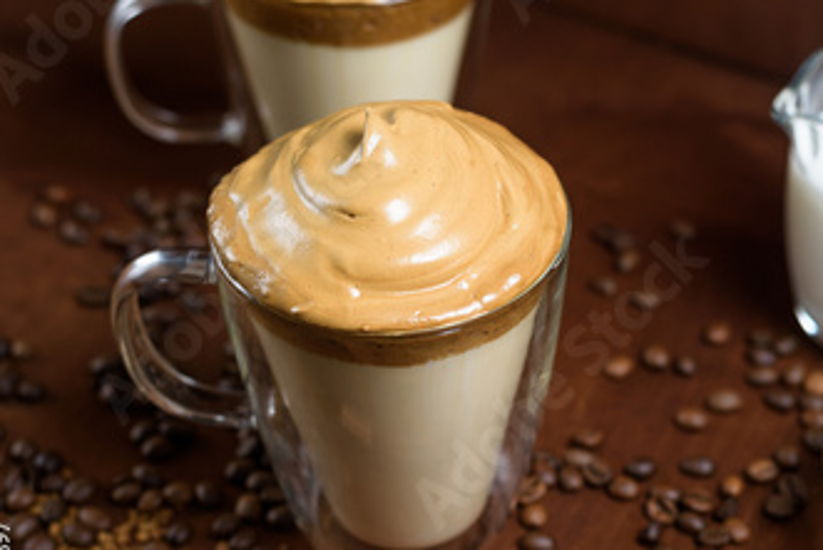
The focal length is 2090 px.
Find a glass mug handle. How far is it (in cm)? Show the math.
Position in the image: (152, 359)
Edges: (140, 257), (197, 421)
Size in the image = √((197 − 140)² + (421 − 257)²) = 174 px
True size ≈ 4.5 cm
Distance from the camera = focal length × true size ÷ size in the image = 2090 × 4.5 ÷ 174 = 54.1 cm
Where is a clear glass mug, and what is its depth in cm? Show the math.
Position in the image: (371, 414)
Edges: (118, 334), (525, 469)
Size in the image = √((525 − 118)² + (469 − 334)²) = 429 px
True size ≈ 10.9 cm
Distance from the camera = focal length × true size ÷ size in the image = 2090 × 10.9 ÷ 429 = 53.1 cm
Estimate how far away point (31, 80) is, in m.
0.72
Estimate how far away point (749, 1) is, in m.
0.74
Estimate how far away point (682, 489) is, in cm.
59.0
